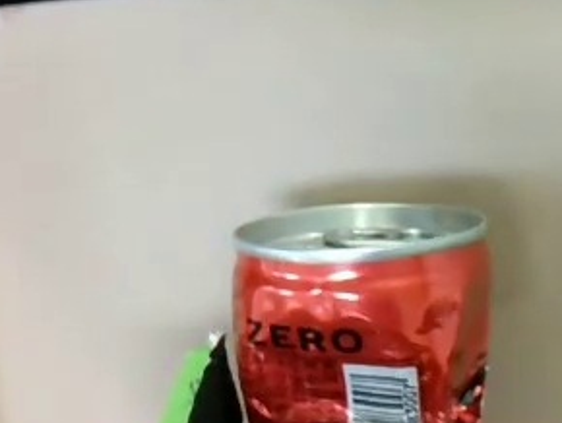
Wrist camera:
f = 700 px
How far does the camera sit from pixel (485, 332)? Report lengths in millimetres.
~135 millimetres

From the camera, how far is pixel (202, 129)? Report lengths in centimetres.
~16 centimetres

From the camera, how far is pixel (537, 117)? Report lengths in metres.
~0.15 metres

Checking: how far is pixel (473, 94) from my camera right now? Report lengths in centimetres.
~15 centimetres

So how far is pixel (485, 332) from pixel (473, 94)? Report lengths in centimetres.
~5 centimetres

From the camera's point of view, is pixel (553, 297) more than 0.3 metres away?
nope

